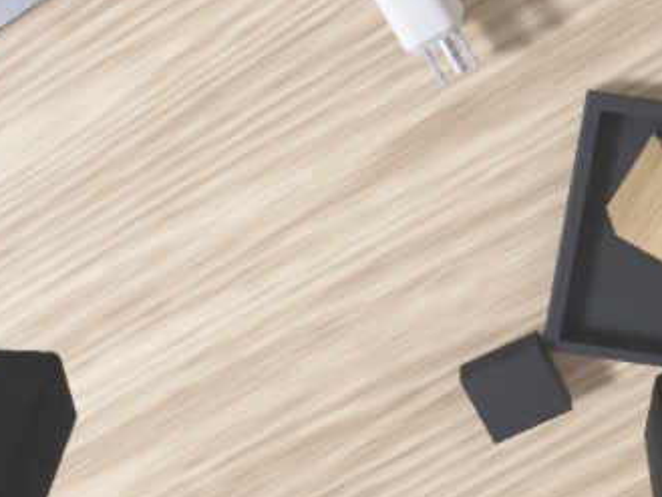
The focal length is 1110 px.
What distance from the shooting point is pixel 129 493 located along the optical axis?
0.475m

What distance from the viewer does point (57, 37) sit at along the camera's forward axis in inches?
16.38

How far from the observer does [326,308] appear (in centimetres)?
43.7

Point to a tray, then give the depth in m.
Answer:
(644, 292), 0.415 m

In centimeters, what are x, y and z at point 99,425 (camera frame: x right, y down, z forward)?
(-9.2, 7.1, 46.6)

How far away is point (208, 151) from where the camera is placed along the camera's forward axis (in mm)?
423

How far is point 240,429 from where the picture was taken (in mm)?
459

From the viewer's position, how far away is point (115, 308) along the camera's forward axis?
1.472 feet

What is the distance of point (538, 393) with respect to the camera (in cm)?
42.0

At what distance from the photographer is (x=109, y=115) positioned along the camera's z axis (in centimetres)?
42.3

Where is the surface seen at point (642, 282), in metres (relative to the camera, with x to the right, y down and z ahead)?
(0.118, 0.013, 0.413)
